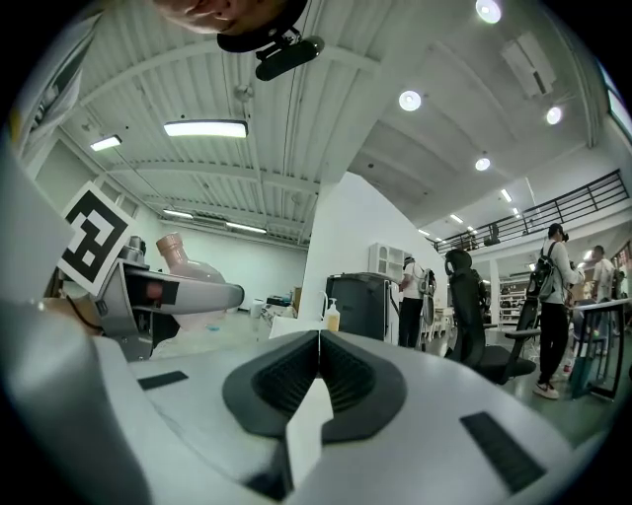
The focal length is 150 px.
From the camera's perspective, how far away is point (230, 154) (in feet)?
6.325

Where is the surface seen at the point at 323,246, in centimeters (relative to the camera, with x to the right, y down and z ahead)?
(5.3, -11.5, 186.6)

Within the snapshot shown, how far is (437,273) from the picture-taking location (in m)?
3.325

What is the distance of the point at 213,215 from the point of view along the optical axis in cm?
428.0

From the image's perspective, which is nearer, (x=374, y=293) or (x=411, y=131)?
(x=374, y=293)

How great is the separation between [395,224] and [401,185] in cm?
396.4

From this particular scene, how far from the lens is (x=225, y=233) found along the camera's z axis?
4.639 m

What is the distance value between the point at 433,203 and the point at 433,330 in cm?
578.0

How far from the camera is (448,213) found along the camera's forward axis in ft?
16.726

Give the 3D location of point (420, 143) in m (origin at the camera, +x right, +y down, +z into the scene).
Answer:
(3.498, -3.882, 3.862)

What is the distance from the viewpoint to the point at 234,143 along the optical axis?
5.640 feet

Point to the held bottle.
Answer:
(189, 261)

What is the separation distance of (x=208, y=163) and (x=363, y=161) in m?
5.154

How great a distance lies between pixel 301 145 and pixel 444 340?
460.8cm

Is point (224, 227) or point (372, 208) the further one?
point (224, 227)

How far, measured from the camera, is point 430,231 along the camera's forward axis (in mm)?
6866

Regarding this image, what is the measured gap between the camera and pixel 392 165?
499.8 cm

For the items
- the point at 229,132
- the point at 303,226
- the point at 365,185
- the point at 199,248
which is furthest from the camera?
the point at 199,248
